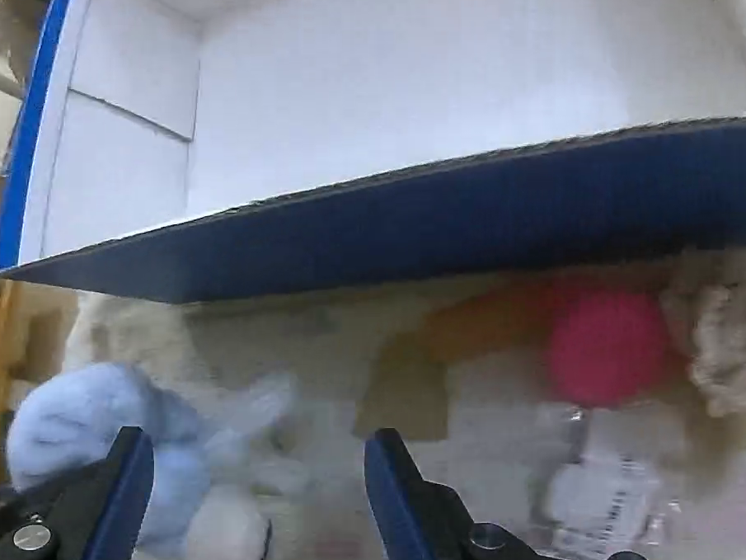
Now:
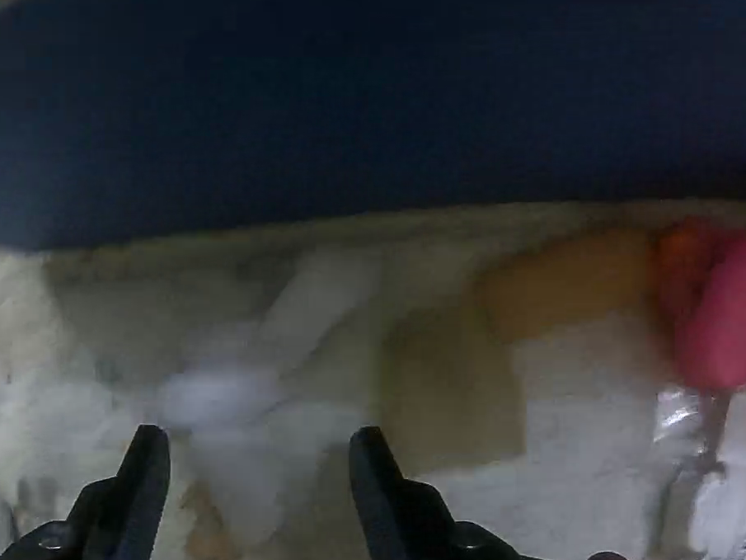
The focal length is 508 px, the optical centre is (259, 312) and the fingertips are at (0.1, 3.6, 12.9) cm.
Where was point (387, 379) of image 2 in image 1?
[371, 385]
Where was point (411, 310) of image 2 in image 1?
[389, 341]
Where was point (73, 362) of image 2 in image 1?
[196, 368]
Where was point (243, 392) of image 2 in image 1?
[292, 390]
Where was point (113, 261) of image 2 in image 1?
[222, 307]
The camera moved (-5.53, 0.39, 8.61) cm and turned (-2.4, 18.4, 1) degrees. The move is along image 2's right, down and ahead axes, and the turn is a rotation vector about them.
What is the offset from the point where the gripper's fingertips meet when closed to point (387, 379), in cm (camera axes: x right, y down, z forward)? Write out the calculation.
In image 1: (371, 385)
Lens distortion: small
With the camera's turn undone = (371, 385) rotated by (2.4, -18.4, -1) degrees = (207, 362)
Parallax in x = 207 − 387 = -180 px
Pixels from centre = 207 − 259 = -52 px
Depth = (focal length × move right − pixels from centre × move ahead) ÷ parallax = (508 × (-5.53) − (-52) × 8.61) ÷ (-180) = (-2809.24 − (-447.72)) ÷ (-180) = -2361.52 ÷ (-180) = 13.1 cm
Right of the camera = (x − centre x) × depth ÷ focal length = (387 − 259) × 13.1 ÷ 508 = 3.3 cm
Down from the camera = (y − centre y) × depth ÷ focal length = (379 − 312) × 13.1 ÷ 508 = 1.7 cm
From the fingertips = (right, down, depth) − fingertips = (3.3, 1.7, 13.1) − (0.1, 3.6, 12.9) = (3.2, -1.9, 0.2) cm
Between the fingers? maybe
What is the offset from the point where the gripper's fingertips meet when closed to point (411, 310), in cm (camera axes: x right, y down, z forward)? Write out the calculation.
In image 1: (389, 341)
Lens distortion: small
With the camera's turn undone = (389, 341) rotated by (2.4, -18.4, -1) degrees = (223, 318)
Parallax in x = 223 − 411 = -188 px
Pixels from centre = 223 − 259 = -36 px
Depth = (focal length × move right − pixels from centre × move ahead) ÷ parallax = (508 × (-5.53) − (-36) × 8.61) ÷ (-188) = (-2809.24 − (-309.96)) ÷ (-188) = -2499.28 ÷ (-188) = 13.3 cm
Right of the camera = (x − centre x) × depth ÷ focal length = (411 − 259) × 13.3 ÷ 508 = 4.0 cm
Down from the camera = (y − centre y) × depth ÷ focal length = (310 − 312) × 13.3 ÷ 508 = -0.1 cm
From the fingertips = (right, down, depth) − fingertips = (4.0, -0.1, 13.3) − (0.1, 3.6, 12.9) = (3.9, -3.7, 0.4) cm
Between the fingers? no
